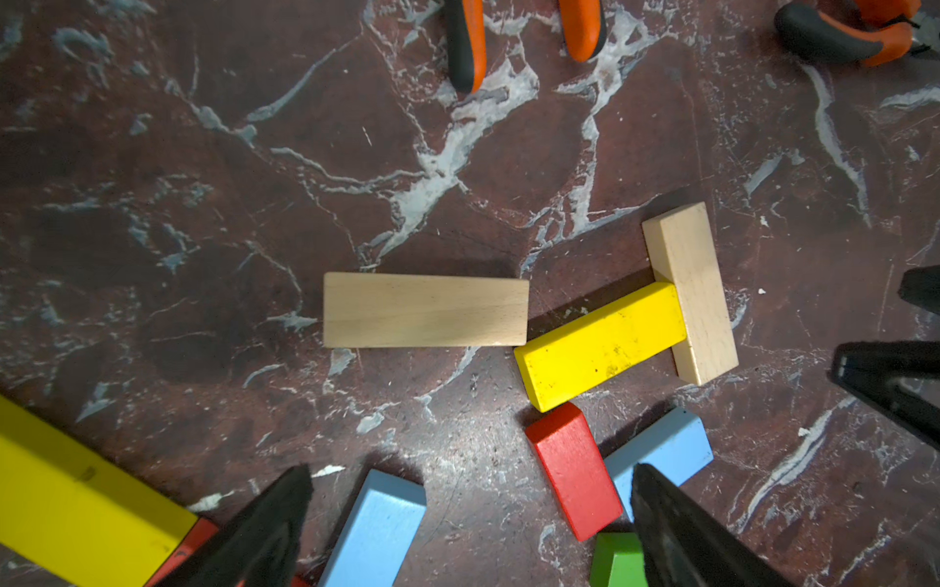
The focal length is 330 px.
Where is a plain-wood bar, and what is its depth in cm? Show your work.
Pixel: (426, 309)
Edges: (323, 309), (528, 314)
Apparent span = √((528 - 323)² + (314 - 309)²) = 205 px
Physical span ≈ 9.0 cm
Depth = focal length × physical span / apparent span = 330 × 9.0 / 205 = 14.5 cm
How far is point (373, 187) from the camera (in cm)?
14.9
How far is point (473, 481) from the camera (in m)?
0.17
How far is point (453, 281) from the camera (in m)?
0.15
